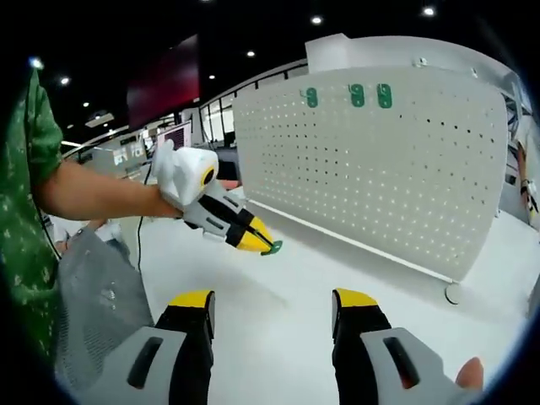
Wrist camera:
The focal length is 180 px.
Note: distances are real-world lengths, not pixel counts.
pixel x=280, y=204 → pixel x=240, y=127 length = 0.280m
depth at pixel x=230, y=149 = 2.628m
Euclidean distance pixel x=418, y=213 to pixel x=230, y=149 = 2.722m
